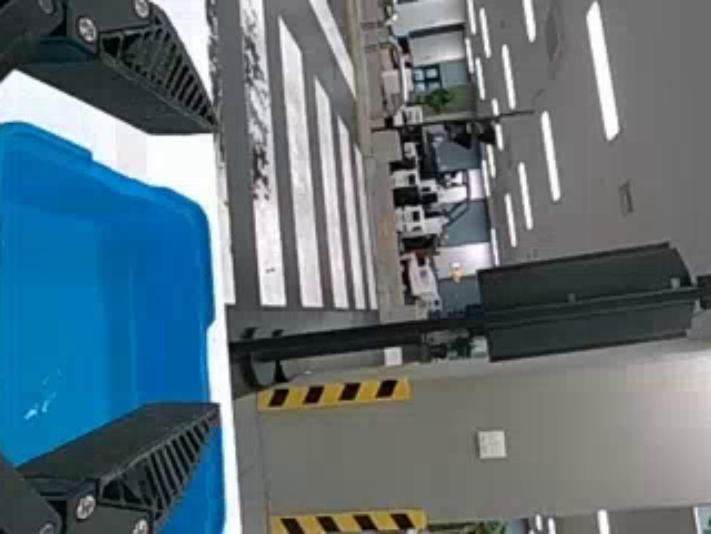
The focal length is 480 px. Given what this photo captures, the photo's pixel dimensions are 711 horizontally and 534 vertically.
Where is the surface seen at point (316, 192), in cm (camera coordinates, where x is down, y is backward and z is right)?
(-63.4, -414.5, -32.1)

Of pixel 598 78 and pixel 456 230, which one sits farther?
pixel 456 230

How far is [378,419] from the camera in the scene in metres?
2.415

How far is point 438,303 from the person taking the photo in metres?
7.142

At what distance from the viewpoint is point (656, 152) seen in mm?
3479

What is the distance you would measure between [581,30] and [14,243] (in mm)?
5658

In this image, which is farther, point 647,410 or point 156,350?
point 647,410

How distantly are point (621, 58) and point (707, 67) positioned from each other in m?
1.323

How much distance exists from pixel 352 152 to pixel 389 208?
129.2cm

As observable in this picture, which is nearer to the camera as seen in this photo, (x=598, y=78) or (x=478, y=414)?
(x=478, y=414)

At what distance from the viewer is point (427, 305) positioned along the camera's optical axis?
7.246m

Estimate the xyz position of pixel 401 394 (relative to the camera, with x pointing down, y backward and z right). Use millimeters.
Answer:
(639, -2406, 231)

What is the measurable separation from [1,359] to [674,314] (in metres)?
1.831

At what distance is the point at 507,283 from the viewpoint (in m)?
1.707

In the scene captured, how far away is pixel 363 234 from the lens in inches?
246.55

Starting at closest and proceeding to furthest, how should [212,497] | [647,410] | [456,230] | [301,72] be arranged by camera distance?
[212,497] → [647,410] → [301,72] → [456,230]

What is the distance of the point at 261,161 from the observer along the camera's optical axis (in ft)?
9.851

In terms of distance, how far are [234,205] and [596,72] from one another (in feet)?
12.647

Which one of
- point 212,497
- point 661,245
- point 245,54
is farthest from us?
point 245,54

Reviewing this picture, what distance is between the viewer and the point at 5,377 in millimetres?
363

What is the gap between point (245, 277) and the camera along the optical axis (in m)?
2.615

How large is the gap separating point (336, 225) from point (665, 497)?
344.3 centimetres

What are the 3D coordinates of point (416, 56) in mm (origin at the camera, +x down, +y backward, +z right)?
(-3157, -7159, 925)
